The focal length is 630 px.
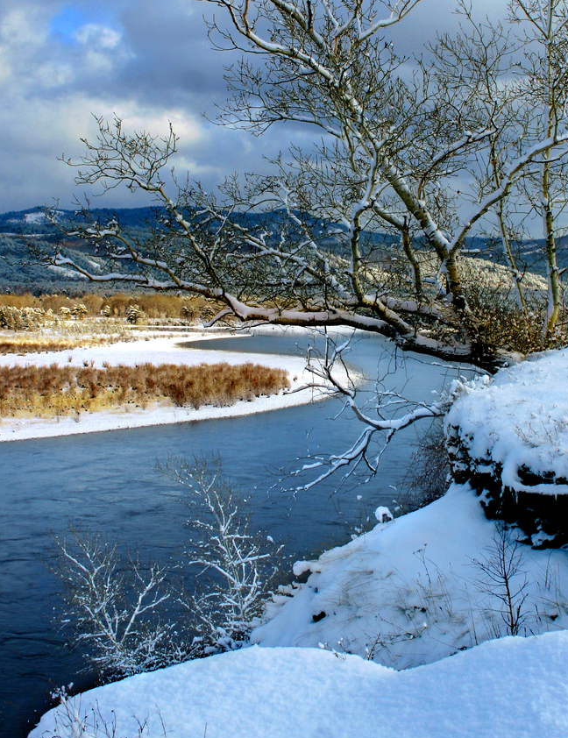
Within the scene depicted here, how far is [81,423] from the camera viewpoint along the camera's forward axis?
2286 cm

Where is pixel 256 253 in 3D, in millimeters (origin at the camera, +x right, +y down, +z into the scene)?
(-385, -1627, 8827)

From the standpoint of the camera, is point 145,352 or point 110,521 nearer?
point 110,521

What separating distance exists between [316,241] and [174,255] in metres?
2.05

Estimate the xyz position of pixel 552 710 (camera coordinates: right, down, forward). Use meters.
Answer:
(1.05, 1.33, 2.55)

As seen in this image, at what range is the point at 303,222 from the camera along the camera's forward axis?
30.5 feet

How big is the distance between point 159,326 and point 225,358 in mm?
33227

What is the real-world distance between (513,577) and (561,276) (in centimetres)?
775

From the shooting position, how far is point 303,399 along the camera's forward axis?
27405mm

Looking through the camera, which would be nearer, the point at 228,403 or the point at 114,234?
the point at 114,234

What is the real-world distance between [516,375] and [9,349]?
123ft

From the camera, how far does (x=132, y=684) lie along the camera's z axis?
358 cm

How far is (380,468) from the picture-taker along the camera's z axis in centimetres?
1498

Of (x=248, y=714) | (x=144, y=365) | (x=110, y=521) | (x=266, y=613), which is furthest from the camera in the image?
(x=144, y=365)

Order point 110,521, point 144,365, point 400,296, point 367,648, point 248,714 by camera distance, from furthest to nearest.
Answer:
point 144,365
point 110,521
point 400,296
point 367,648
point 248,714

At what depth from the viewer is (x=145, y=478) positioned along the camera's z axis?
1624 cm

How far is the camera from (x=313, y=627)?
7006mm

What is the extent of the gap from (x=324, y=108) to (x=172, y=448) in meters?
12.9

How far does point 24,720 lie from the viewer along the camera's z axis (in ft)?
24.5

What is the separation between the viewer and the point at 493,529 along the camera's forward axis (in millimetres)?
6097

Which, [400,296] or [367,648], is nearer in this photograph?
[367,648]

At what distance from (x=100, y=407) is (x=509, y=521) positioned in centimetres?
2071

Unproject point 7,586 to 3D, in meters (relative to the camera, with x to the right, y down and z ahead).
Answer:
(-4.40, 3.45, 10.73)
